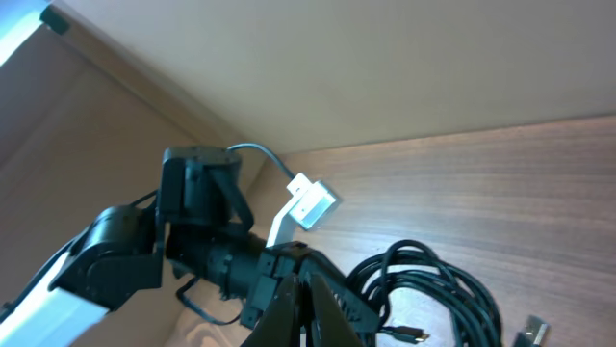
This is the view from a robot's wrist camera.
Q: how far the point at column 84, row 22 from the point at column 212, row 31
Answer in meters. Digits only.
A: 0.456
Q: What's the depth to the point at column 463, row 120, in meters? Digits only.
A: 0.587
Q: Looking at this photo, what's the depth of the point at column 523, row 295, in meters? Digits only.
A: 0.396
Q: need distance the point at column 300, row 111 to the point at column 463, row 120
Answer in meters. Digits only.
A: 0.386
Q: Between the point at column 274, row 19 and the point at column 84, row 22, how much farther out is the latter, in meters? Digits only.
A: 0.283
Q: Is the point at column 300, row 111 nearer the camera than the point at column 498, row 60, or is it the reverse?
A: point at column 498, row 60
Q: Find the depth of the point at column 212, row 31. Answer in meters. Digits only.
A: 0.672
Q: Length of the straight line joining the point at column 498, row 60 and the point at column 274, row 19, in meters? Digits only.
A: 0.374
